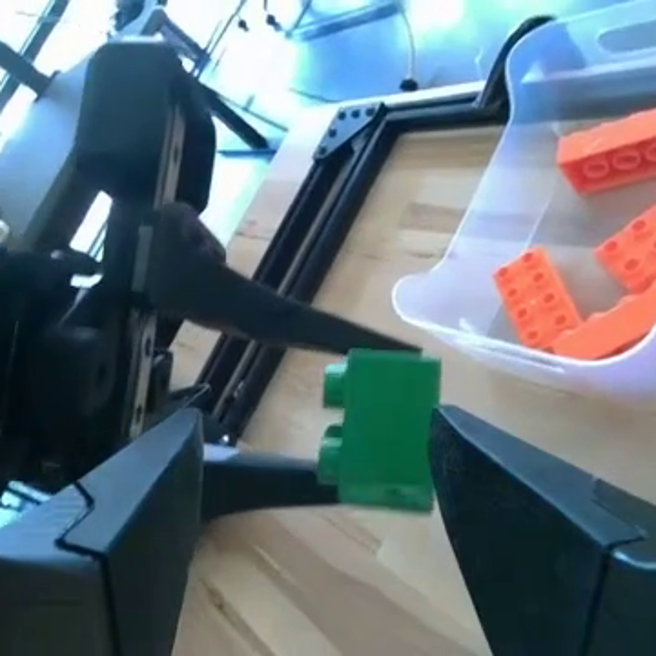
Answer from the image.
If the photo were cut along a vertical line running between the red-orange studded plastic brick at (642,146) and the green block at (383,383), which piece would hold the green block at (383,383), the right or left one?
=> left
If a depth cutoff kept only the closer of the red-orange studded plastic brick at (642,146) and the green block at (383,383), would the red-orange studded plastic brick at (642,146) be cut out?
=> yes
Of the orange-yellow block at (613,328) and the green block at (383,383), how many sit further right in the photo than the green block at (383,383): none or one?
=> one
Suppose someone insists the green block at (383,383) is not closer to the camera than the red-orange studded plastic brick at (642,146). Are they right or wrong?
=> wrong
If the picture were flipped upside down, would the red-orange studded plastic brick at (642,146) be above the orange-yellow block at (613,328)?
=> no
